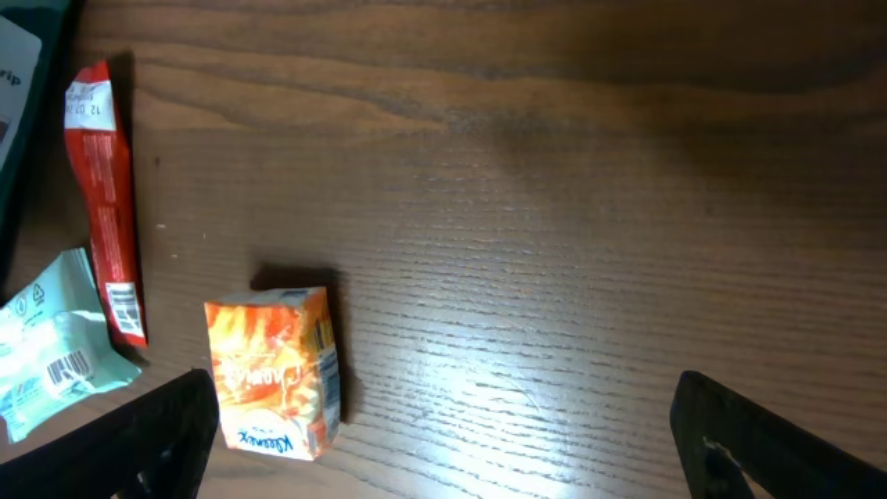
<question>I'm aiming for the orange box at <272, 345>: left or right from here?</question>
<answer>I'm going with left.</answer>
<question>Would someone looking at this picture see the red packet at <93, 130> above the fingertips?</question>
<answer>Yes.</answer>
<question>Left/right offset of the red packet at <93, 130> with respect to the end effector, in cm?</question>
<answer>Roughly 17.9 centimetres left.</answer>
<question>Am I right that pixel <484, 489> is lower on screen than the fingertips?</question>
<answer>Yes.</answer>
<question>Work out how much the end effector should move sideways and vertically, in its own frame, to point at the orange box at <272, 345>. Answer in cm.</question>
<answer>You'd move 7.3 centimetres left and 4.8 centimetres down.</answer>
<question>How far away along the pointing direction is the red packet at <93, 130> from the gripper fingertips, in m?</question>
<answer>The red packet at <93, 130>: 0.160 metres.</answer>
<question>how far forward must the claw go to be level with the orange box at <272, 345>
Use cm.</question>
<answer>8.6 centimetres.</answer>
